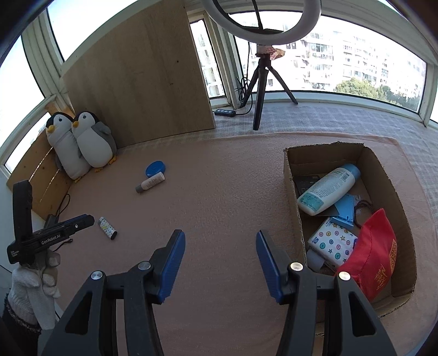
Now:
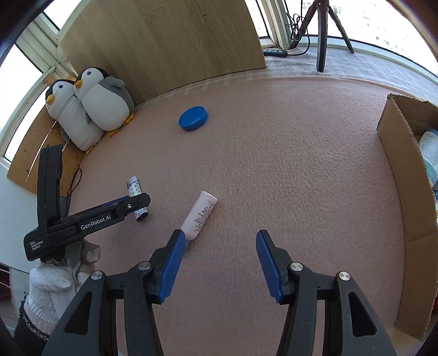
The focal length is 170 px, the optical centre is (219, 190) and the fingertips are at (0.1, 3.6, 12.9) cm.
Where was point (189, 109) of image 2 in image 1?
[153, 163]
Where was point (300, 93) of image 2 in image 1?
[230, 151]
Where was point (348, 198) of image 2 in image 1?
[244, 227]
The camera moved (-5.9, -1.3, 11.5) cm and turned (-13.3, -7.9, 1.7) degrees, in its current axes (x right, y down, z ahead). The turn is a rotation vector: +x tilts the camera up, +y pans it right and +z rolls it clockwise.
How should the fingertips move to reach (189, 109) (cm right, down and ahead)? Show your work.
In image 1: (153, 163)
Lens distortion: too large to triangulate
Depth by eye: about 27.1 cm
Right of the camera: about -5.3 cm
Down from the camera: about -14.1 cm
From the fingertips = (right, down, depth) - fingertips = (-5.3, -14.1, 27.1) - (0.1, 3.6, 12.9) = (-5.4, -17.7, 14.2) cm
Would the fingertips close on that exact spot? no
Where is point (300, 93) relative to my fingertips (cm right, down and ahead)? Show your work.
In image 1: (230, 151)
Lens distortion: too large to triangulate
Depth by eye: about 21.3 cm
Right of the camera: about 12.8 cm
Down from the camera: about -15.3 cm
From the fingertips = (right, down, depth) - fingertips = (12.8, -15.3, 21.3) - (0.1, 3.6, 12.9) = (12.7, -18.9, 8.4) cm
Would the fingertips close on that exact spot? no
